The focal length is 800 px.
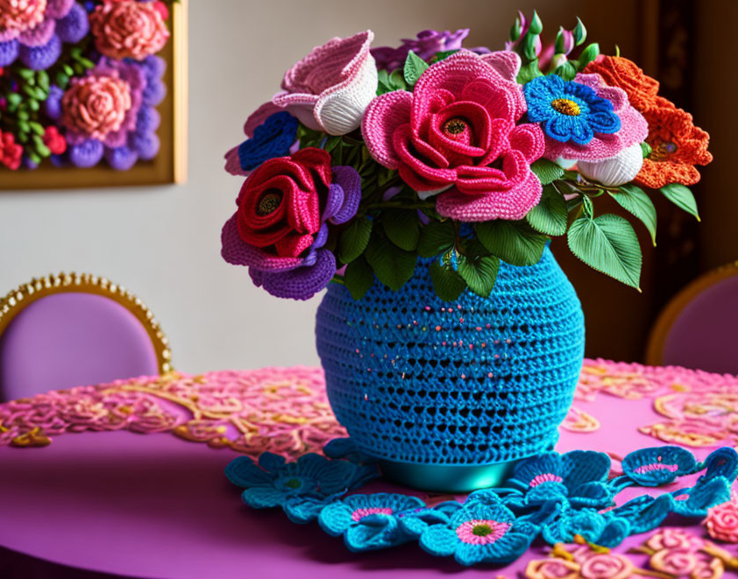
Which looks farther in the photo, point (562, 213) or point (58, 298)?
point (58, 298)

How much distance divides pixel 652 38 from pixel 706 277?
1.26 meters

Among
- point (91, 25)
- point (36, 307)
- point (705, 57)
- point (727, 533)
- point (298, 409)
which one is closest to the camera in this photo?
point (727, 533)

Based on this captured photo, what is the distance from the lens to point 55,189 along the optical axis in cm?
224

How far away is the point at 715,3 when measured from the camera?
2.52 meters

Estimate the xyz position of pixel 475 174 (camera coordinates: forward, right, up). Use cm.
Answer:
(69, 9, 10)

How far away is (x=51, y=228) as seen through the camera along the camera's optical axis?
226 cm

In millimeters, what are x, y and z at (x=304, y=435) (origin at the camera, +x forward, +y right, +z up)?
(1017, -82, -187)

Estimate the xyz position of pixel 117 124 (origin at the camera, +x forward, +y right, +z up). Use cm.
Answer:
(219, -70, 46)

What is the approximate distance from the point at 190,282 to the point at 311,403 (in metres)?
1.39

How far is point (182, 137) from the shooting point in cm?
236

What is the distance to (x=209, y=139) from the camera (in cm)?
246

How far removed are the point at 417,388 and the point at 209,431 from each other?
0.37 m

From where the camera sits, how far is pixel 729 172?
2.50 meters

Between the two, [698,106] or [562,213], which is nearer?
[562,213]

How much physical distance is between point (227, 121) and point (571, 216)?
72.2 inches

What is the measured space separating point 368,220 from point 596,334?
2.24 meters

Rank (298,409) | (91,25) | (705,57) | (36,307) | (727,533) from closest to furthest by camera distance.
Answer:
(727,533) < (298,409) < (36,307) < (91,25) < (705,57)

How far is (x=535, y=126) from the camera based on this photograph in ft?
2.38

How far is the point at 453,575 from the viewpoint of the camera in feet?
2.12

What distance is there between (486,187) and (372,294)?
17 centimetres

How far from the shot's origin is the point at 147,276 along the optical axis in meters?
2.42

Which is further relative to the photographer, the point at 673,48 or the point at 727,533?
the point at 673,48
